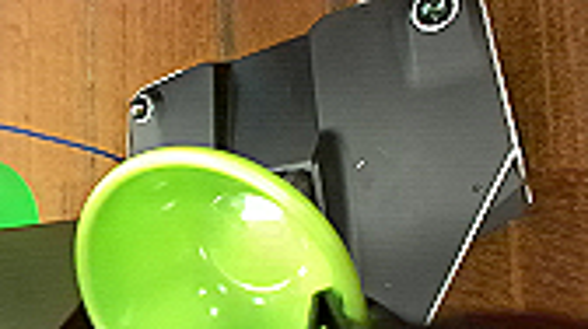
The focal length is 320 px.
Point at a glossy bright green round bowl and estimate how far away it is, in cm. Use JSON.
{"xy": [211, 250], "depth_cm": 15.6}
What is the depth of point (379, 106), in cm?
42.1
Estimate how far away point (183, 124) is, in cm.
60.1
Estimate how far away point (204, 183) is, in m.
0.149
